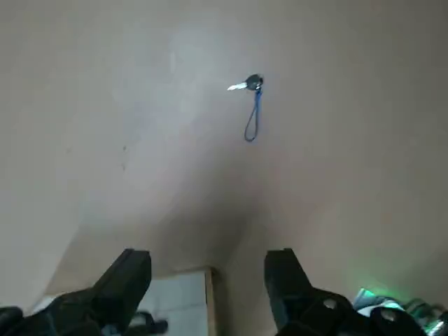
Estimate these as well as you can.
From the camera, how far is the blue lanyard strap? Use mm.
519
